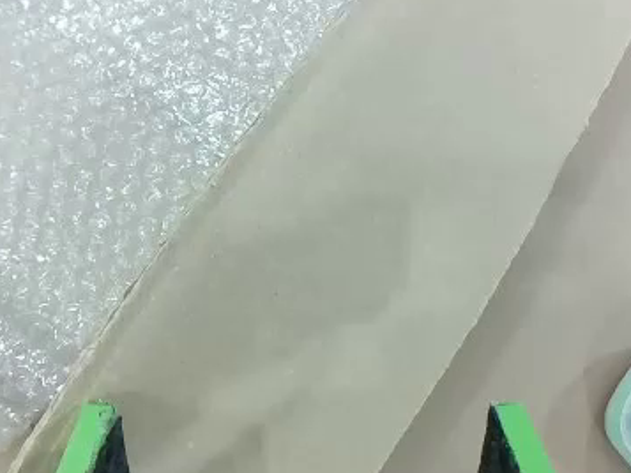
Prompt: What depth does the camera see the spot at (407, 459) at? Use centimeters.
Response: The spot at (407, 459) is at a depth of 25.0 cm.

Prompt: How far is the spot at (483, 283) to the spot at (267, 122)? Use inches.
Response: The spot at (267, 122) lies at a distance from the spot at (483, 283) of about 4.7 in.

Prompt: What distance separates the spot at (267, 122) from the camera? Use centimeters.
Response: From the viewpoint of this photo, the spot at (267, 122) is 15.4 cm away.

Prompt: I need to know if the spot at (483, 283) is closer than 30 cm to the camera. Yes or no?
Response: Yes.

